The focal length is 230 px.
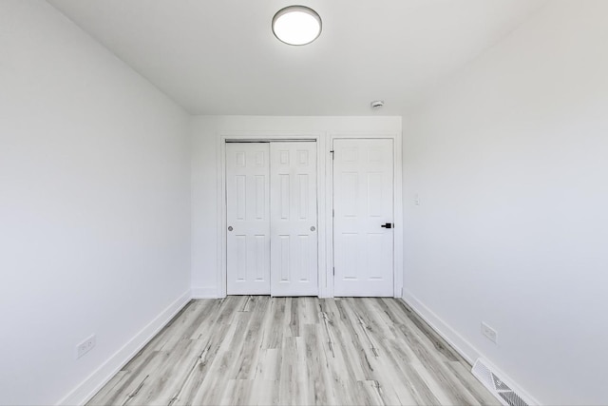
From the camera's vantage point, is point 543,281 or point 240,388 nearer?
point 543,281

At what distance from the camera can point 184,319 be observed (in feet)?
8.21

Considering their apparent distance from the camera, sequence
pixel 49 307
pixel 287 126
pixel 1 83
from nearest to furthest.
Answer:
pixel 1 83
pixel 49 307
pixel 287 126

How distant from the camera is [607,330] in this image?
3.48 feet

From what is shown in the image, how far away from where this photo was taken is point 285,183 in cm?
305

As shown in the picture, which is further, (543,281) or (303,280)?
(303,280)

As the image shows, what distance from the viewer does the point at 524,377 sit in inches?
56.3

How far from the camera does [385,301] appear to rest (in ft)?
9.57

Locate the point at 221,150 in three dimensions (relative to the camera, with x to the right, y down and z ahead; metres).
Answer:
(-1.05, -0.67, 2.99)

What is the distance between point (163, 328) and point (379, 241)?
8.52ft

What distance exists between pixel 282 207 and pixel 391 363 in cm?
196

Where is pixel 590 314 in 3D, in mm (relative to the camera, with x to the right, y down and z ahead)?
(1372, 532, 1120)

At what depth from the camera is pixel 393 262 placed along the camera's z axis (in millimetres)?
3049

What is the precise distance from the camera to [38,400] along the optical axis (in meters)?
1.22

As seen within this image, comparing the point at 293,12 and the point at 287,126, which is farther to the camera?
the point at 287,126

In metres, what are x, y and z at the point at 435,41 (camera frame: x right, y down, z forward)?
(0.89, -1.10, 1.59)

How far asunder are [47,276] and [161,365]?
3.41 feet

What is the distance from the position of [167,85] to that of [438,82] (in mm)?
2512

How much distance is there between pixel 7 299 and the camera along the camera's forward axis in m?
1.09

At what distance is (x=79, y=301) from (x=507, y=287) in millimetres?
2749

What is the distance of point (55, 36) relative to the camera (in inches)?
52.1

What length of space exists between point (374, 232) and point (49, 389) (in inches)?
117

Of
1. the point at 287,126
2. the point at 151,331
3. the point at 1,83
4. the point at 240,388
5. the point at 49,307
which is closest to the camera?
the point at 1,83
